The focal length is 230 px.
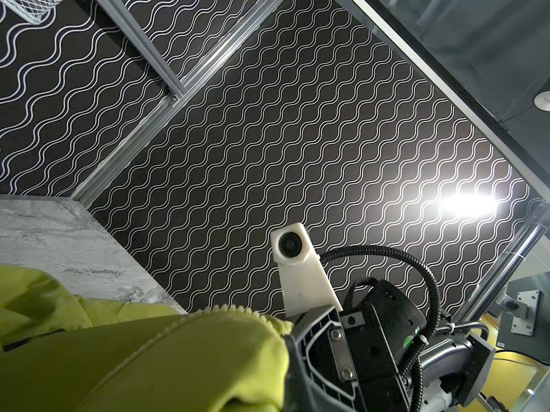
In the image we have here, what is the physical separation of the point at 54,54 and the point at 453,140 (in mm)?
886

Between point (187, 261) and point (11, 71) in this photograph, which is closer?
point (11, 71)

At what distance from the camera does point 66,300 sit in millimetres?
310

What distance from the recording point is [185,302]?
62.8 cm

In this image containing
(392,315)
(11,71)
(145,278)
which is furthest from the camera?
(145,278)

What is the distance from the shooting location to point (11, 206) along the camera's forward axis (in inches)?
17.12

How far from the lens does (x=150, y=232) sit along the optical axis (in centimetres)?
62.9

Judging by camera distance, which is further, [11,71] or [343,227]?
[343,227]

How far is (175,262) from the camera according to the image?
2.065 ft

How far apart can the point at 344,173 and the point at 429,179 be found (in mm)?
232

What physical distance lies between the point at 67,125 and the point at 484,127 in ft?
3.293

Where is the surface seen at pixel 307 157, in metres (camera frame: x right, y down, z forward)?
(0.089, -0.128, 0.624)

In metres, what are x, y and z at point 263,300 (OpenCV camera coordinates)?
(-0.028, 0.234, 0.628)

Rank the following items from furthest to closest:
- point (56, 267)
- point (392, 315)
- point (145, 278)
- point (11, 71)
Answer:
point (145, 278), point (56, 267), point (11, 71), point (392, 315)

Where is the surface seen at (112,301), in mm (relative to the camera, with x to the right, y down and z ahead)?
(-263, 145, 388)

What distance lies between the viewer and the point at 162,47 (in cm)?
49.5

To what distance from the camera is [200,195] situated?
63.1 centimetres

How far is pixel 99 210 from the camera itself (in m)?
0.622

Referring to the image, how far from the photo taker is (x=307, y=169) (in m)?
0.624

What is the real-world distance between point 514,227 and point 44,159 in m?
1.137

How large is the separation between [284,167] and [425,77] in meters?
0.461

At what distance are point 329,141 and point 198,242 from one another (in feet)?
1.443
